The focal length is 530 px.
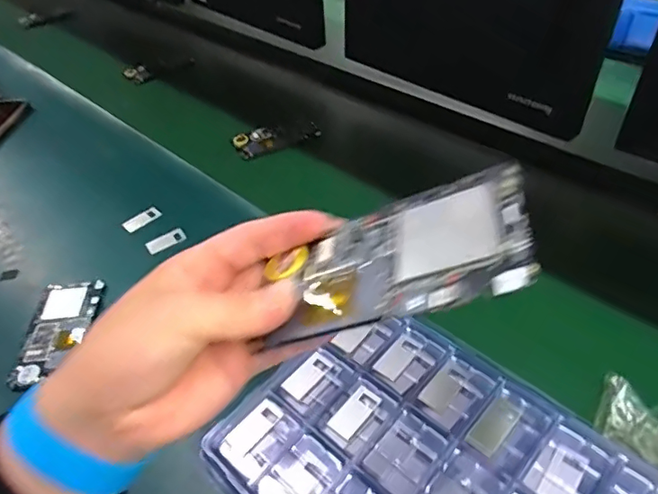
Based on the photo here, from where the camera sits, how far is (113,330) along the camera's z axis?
22.2 centimetres

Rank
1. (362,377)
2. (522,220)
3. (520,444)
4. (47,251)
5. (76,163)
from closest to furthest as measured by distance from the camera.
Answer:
(522,220) < (520,444) < (362,377) < (47,251) < (76,163)

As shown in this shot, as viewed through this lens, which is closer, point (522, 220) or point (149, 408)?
point (522, 220)

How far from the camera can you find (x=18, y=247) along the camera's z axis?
2.083 ft

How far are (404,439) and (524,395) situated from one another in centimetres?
10.0

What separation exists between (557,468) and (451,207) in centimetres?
26.2

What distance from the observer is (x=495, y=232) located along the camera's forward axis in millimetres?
200

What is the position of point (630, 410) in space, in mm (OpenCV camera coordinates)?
(234, 127, 414)

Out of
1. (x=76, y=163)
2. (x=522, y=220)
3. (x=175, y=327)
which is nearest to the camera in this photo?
(x=522, y=220)

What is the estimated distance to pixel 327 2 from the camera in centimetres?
83.3

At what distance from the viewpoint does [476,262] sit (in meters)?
0.195

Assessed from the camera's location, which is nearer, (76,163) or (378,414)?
(378,414)

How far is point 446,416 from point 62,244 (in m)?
0.485

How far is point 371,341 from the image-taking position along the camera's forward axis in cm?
47.3

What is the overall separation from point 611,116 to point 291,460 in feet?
1.693

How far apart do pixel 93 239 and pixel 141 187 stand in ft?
0.285

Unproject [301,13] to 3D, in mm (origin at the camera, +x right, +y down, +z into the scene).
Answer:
(-45, -378, 859)

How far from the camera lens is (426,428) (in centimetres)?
40.9

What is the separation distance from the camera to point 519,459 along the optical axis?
0.386 metres

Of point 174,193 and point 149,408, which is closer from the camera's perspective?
point 149,408

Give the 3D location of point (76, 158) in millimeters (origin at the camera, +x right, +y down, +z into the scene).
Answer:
(-340, -119, 718)

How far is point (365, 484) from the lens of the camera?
385 mm
